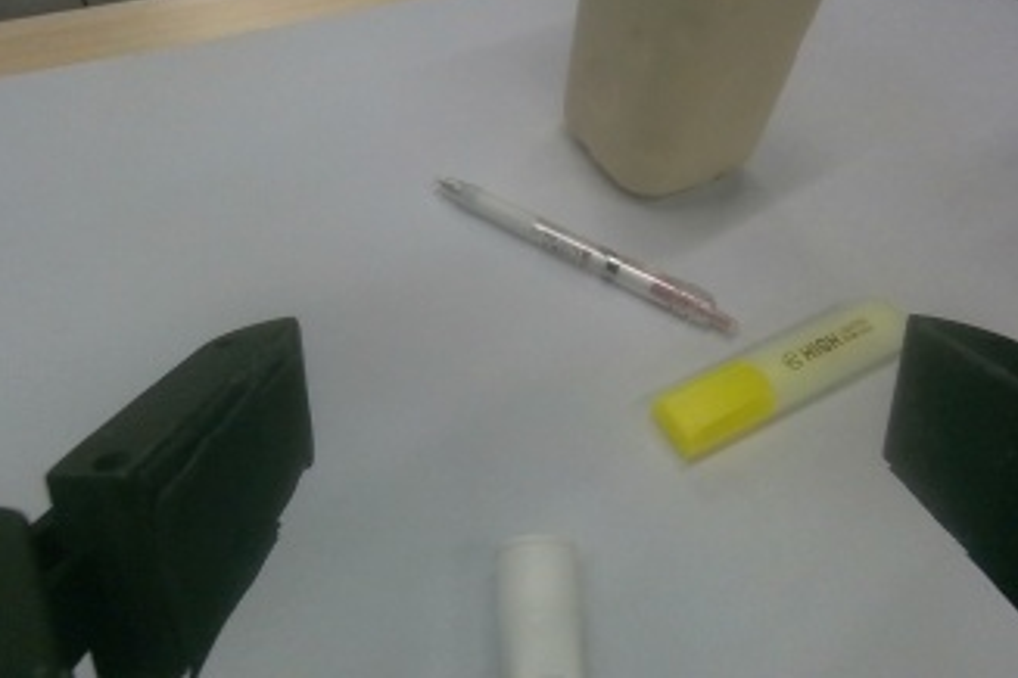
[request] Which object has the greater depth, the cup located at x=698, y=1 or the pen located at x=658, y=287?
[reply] the pen
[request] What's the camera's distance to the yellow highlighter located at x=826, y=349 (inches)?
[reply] 10.4 in
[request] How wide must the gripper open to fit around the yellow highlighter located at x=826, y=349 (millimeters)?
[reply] 26 mm
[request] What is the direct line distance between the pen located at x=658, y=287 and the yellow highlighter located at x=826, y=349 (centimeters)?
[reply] 7.0 cm
